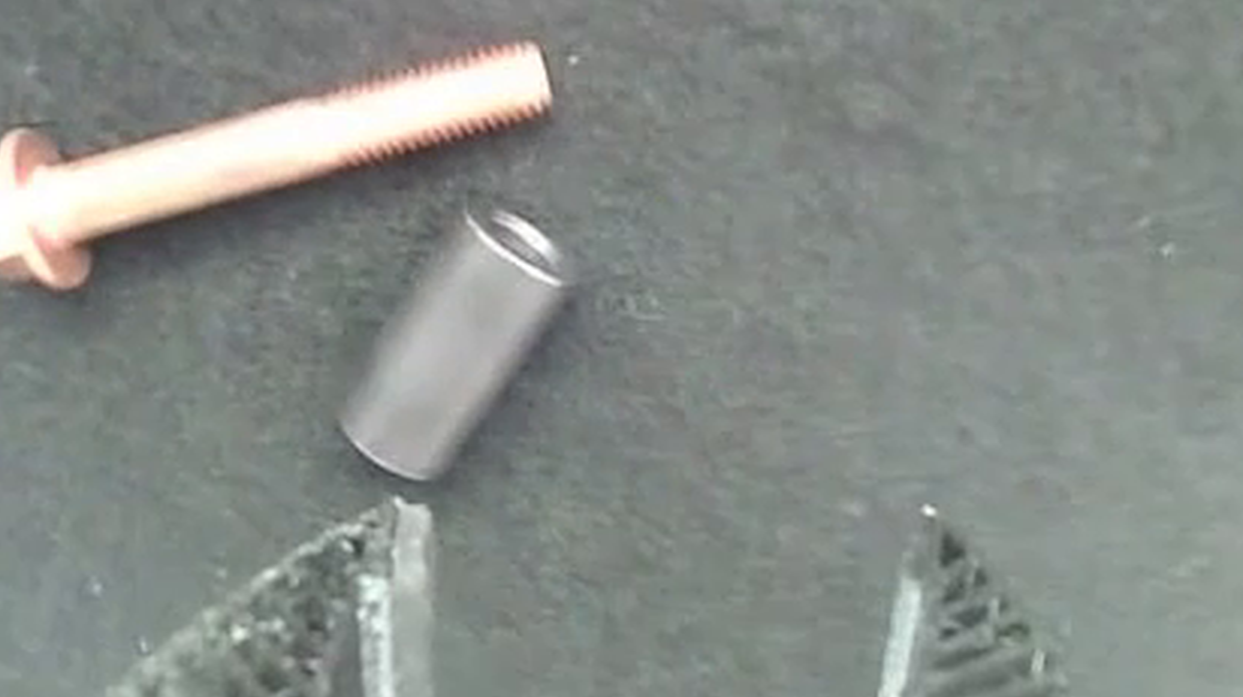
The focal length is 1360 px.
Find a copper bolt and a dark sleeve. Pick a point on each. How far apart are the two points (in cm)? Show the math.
Copper bolt: at (254, 158), depth ≈ 16.7 cm
Dark sleeve: at (457, 345), depth ≈ 16.9 cm
Difference in the image plane ≈ 3.4 cm
Depth difference = 16.9 − 16.7 = 0.2 cm
Total distance = √(difference in the image plane² + depth difference²) = √(3.4² + 0.2²) = 3.4 cm
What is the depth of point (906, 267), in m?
0.178
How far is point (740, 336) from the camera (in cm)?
18.3
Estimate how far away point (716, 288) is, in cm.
18.0
